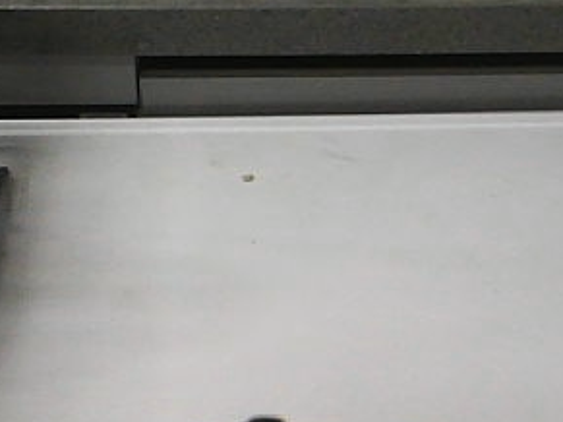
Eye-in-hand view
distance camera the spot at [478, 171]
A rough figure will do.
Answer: Somewhere near 71 cm.
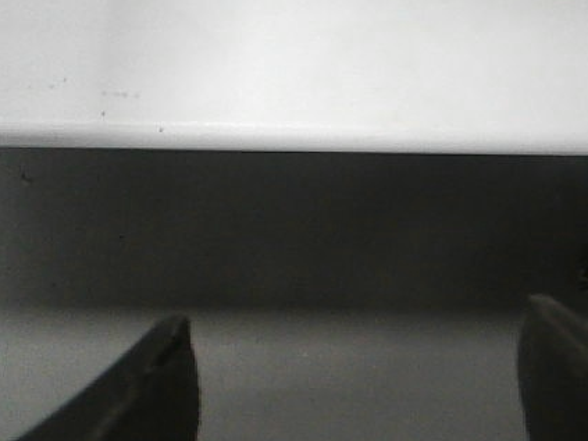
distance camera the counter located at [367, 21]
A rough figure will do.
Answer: Somewhere near 37 cm.
